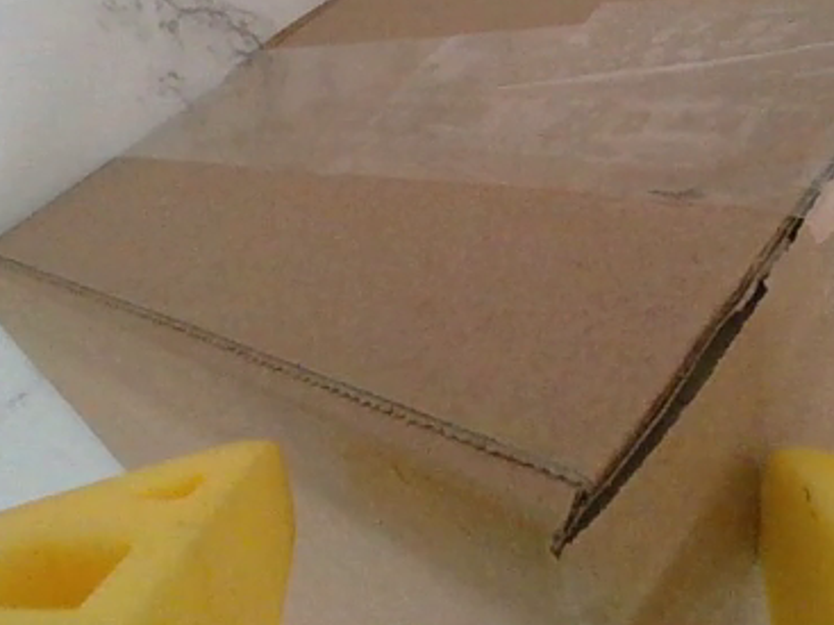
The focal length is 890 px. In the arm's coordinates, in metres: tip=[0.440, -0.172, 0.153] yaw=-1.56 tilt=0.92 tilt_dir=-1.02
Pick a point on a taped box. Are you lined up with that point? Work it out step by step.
Taped box: at (528, 239)
Where the gripper would land if it went straight down: (521, 491)
Error right in the image ≈ 0.008 m
Error up in the image ≈ 0.026 m
Image right, in the arm's axes = (cos(yaw), sin(yaw)) = (cos(-1.56), sin(-1.56)) = (0.011, -1.000)
Image up, in the arm's axes = (-sin(yaw), cos(yaw)) = (1.000, 0.011)
Move = error right × image right + error up × image up = 0.008 × (0.011, -1.000) + 0.026 × (1.000, 0.011) = (0.026, -0.008) m
Target = tip + move = (0.440, -0.172) + (0.026, -0.008) = (0.466, -0.180) m
Length of the move = √(0.026² + (-0.008)²) = 0.027 m
Lined up (within 0.02 m)? 0.027 ≥ 0.02, so no
